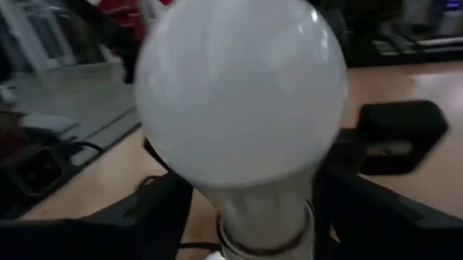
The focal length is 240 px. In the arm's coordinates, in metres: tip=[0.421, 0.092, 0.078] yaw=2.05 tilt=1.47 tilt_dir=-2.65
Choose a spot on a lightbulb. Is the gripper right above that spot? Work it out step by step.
Lightbulb: at (242, 101)
Spot straight below the gripper: below the image
Gap right in the image: about 0.000 m
Gap up in the image: about -0.036 m (as if seen from straight overhead; perspective puts the point's pixel above the landing spot)
Image right, in the arm's axes = (cos(yaw), sin(yaw)) = (cos(2.05), sin(2.05)) = (-0.461, 0.887)
Image up, in the arm's axes = (-sin(yaw), cos(yaw)) = (-0.887, -0.461)
Move = gap right * image right + gap up * image up = 0.000 * (-0.461, 0.887) + (-0.036) * (-0.887, -0.461) = (0.032, 0.017) m
New position = tip + move = (0.421, 0.092) + (0.032, 0.017) = (0.453, 0.109) m
Distance to move = sqrt(0.032^2 + 0.017^2) = 0.036 m
Lined up (within 0.02 m)? 0.036 >= 0.02, so no
